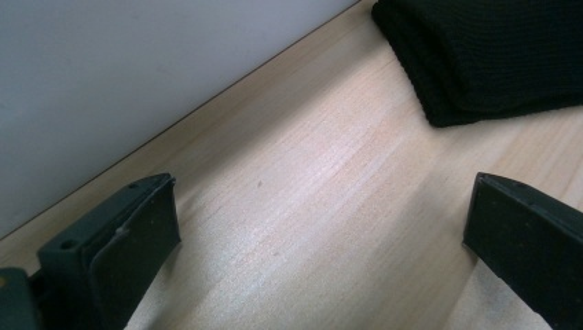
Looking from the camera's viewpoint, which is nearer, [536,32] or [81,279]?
[81,279]

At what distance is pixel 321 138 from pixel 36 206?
96 millimetres

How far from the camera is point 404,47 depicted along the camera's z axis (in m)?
0.130

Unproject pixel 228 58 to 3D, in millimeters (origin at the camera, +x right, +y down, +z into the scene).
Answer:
(-22, -38, 105)

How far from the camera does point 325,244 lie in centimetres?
9.5

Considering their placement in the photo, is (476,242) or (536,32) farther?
(536,32)

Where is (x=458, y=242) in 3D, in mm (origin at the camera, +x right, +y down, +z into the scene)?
(54, 25, 96)

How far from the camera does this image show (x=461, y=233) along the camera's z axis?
0.320ft

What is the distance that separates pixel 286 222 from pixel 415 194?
46mm

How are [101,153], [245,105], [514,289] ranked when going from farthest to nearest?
[245,105] → [101,153] → [514,289]

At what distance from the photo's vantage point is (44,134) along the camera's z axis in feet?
0.249

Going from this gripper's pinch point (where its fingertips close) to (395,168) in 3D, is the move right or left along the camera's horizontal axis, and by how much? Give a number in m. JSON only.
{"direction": "right", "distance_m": 0.028}

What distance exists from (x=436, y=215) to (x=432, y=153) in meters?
0.024

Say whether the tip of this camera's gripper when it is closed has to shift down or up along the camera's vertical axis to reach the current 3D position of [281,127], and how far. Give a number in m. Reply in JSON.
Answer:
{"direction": "up", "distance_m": 0.022}

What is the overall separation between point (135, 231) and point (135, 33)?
48 millimetres

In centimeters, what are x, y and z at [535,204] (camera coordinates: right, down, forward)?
(5.6, 0.9, 6.8)

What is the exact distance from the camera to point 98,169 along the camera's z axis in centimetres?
9.9

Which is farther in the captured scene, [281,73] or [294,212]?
[281,73]

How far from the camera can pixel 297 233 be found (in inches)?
3.82

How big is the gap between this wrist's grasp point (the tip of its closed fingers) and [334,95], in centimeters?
3.8

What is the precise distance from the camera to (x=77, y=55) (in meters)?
0.067

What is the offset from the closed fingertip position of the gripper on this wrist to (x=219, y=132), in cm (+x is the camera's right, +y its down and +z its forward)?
(-3.7, -2.0, 0.0)

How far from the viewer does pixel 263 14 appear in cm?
10.2

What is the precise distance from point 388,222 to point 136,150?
0.092m

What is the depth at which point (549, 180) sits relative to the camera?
4.18 inches

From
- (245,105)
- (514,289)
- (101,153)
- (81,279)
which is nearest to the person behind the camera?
(81,279)

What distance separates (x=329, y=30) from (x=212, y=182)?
8.9 cm
